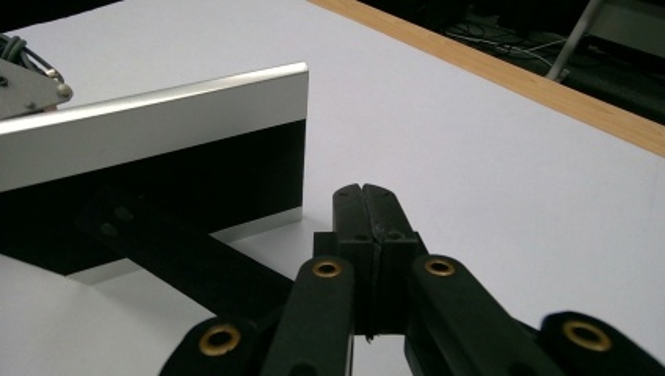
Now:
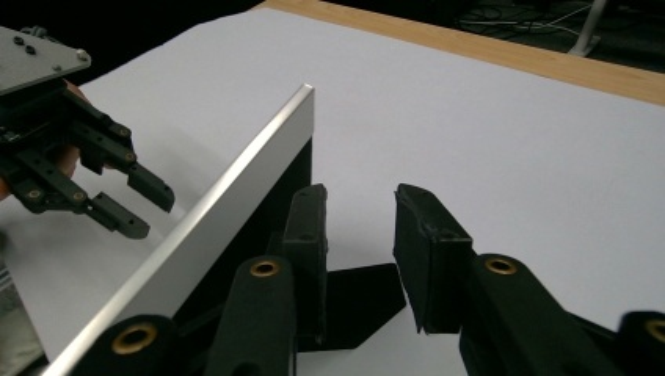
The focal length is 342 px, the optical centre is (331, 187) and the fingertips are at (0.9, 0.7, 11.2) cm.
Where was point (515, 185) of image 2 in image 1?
[486, 198]
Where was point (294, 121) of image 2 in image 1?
[271, 88]
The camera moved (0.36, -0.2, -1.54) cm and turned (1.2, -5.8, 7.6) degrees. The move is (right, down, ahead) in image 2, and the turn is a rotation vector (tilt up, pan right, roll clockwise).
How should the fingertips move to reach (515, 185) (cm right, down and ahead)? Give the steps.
In image 1: (486, 198)
Lens distortion: small
With the camera's turn undone = (486, 198) rotated by (-1.2, 5.8, -7.6) degrees = (530, 182)
Disparity in x = 530 - 515 = 15 px
Pixels from centre = 530 - 331 = 199 px
Depth = (focal length * move right - pixels from centre * move ahead) / disparity = (342 * 0.36 - 199 * (-1.54)) / 15 = (123.12 - (-306.46)) / 15 = 429.58 / 15 = 28.6 cm
Right of the camera = (x - centre x) * depth / focal length = (515 - 331) * 28.6 / 342 = 15.4 cm
Down from the camera = (y - centre y) * depth / focal length = (185 - 187) * 28.6 / 342 = -0.2 cm
From the fingertips = (right, down, depth) - fingertips = (15.4, -0.2, 28.6) - (0.9, 0.7, 11.2) = (14.5, -0.9, 17.4) cm
Would the fingertips close on that exact spot? no
